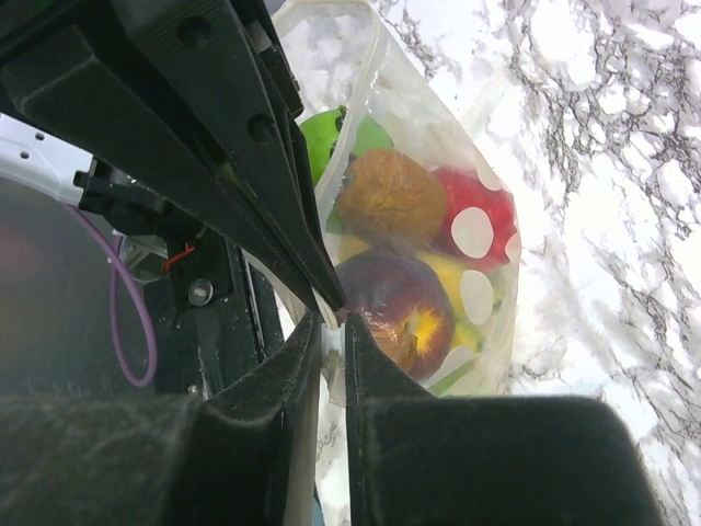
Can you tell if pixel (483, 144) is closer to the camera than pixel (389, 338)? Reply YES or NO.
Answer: NO
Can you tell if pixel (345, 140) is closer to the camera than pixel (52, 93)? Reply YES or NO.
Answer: NO
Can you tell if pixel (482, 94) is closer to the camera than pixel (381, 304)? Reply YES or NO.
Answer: NO
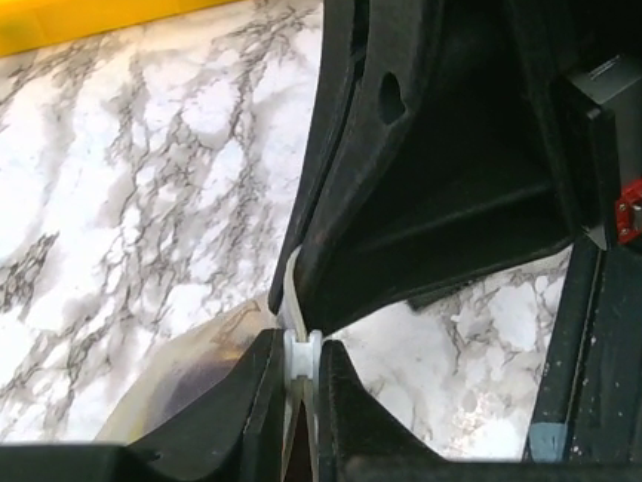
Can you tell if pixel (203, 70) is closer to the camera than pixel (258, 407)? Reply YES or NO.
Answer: NO
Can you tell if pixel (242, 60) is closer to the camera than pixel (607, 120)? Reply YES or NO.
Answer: NO
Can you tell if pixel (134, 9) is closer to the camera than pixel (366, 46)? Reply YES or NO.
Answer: NO
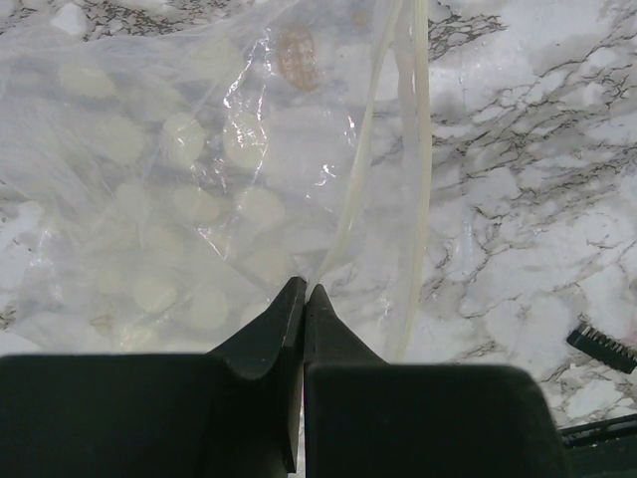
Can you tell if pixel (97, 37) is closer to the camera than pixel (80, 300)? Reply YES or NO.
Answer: YES
